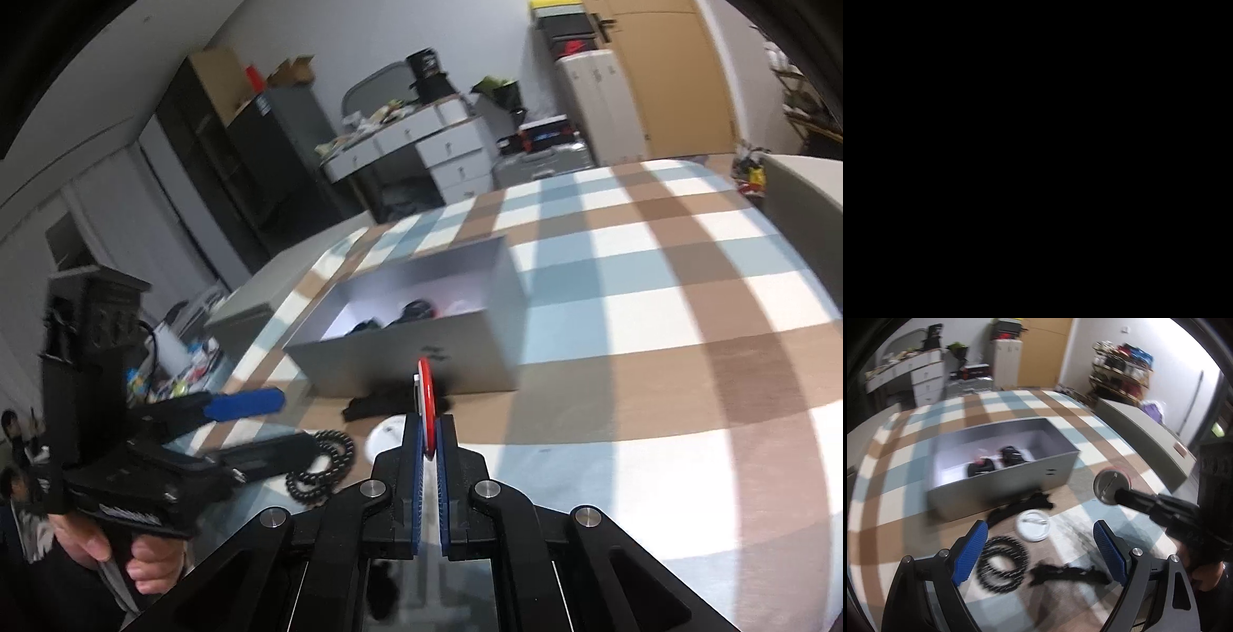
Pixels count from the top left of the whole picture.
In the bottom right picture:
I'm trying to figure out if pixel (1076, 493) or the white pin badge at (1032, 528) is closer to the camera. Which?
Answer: The white pin badge at (1032, 528)
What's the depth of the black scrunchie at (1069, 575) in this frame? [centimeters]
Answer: 13.2 cm
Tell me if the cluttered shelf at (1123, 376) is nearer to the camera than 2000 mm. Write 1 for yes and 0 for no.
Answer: 1
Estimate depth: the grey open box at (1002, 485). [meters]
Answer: 0.153 m
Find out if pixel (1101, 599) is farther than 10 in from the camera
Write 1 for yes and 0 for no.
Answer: 0
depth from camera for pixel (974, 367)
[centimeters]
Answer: 92.4 cm
